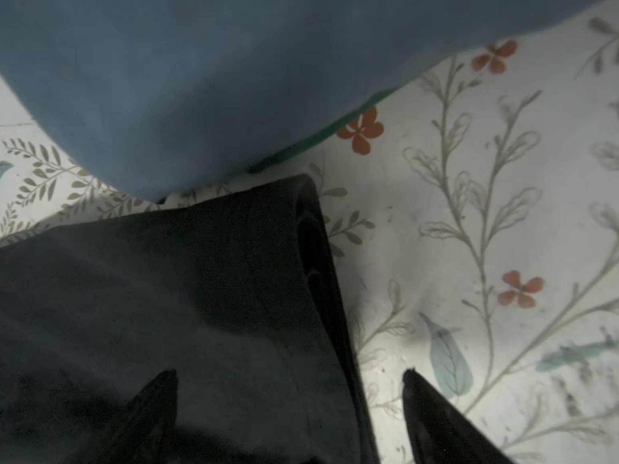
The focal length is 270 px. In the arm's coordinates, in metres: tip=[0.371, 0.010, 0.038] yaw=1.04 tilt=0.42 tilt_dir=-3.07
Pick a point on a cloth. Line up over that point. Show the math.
Cloth: at (68, 342)
Going straight down, the gripper lands at: (301, 346)
Error right in the picture ≈ -0.120 m
Error up in the picture ≈ -0.008 m
Picture right, in the arm's axes = (cos(yaw), sin(yaw)) = (cos(1.04), sin(1.04)) = (0.506, 0.862)
Picture up, in the arm's axes = (-sin(yaw), cos(yaw)) = (-0.862, 0.506)
Move = error right × picture right + error up × picture up = -0.120 × (0.506, 0.862) + (-0.008) × (-0.862, 0.506) = (-0.054, -0.107) m
New position = tip + move = (0.371, 0.010) + (-0.054, -0.107) = (0.317, -0.097) m
Length of the move = √((-0.054)² + (-0.107)²) = 0.120 m
Lined up before the move (within 0.02 m)? 0.120 ≥ 0.02, so no
